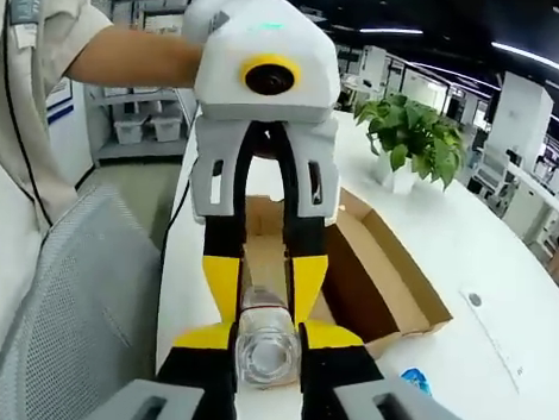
The bottle at (268,361): more than 6 centimetres from the lens or not? Yes or no?
Yes.
From this vantage point, how far off is the potted plant at (410,135), in cm?
60.4 centimetres.
Work out whether point (244,353) or point (181,315) is the more distant one.
Point (181,315).
Depth ordering question: point (162,17) in front of point (450,358) relative to the camera? Yes or no?
No.
What's the as-the-crow-flies distance from point (450,358) to point (162,17), in cm?
434.9 centimetres.
